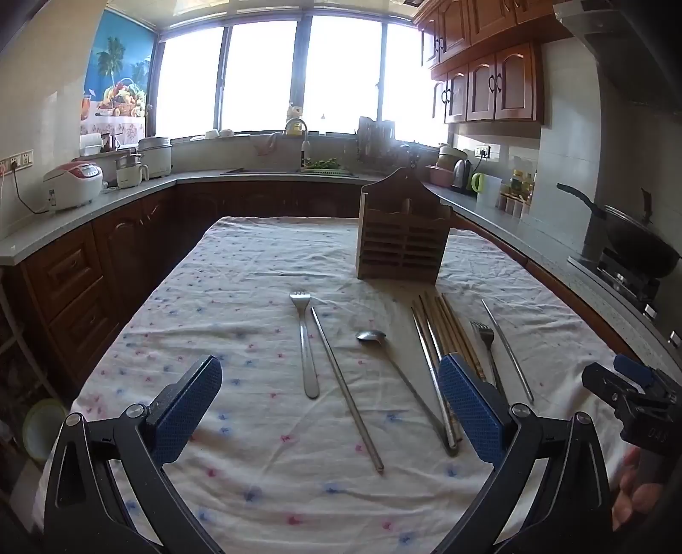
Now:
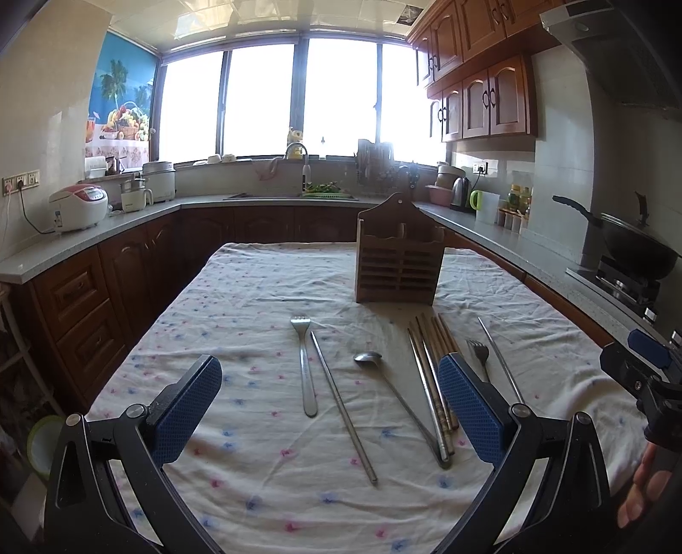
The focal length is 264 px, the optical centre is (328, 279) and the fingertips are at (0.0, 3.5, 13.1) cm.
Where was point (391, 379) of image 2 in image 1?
[395, 359]
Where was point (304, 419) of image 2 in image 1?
[305, 401]
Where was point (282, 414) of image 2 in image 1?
[281, 396]
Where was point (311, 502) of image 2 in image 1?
[314, 492]
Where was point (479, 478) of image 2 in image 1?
[486, 467]
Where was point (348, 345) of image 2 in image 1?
[350, 323]
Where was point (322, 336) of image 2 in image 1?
[322, 312]
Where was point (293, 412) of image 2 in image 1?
[293, 394]
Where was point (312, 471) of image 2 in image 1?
[314, 459]
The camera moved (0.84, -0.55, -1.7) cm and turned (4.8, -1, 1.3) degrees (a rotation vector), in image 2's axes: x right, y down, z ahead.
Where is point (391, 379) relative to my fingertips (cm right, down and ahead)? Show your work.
In image 1: (395, 359)
Lens distortion: small
Corrected for the turn = (395, 359) rotated by (-4.8, 1, -1.3) degrees = (404, 383)
Parallax in x = 404 − 391 = 13 px
Pixels from centre = 404 − 328 = 76 px
Depth = (focal length × move right − pixels from centre × move ahead) / parallax = (264 × 0.84 − 76 × (-1.7)) / 13 = (221.76 − (-129.2)) / 13 = 350.96 / 13 = 27.0 cm
Right of the camera ≈ 6.9 cm
Down from the camera ≈ 11.0 cm
Offset = (right, down, depth) − fingertips = (6.9, 11.0, 27.0) − (0.0, 3.5, 13.1) = (6.9, 7.5, 13.9) cm
Would the fingertips close on that exact spot? no
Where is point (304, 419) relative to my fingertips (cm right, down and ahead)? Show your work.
In image 1: (305, 401)
Lens distortion: too large to triangulate
Depth ≈ 22.2 cm
Right of the camera ≈ -2.2 cm
Down from the camera ≈ 13.1 cm
Offset = (right, down, depth) − fingertips = (-2.2, 13.1, 22.2) − (0.0, 3.5, 13.1) = (-2.2, 9.6, 9.1) cm
Would the fingertips close on that exact spot? no
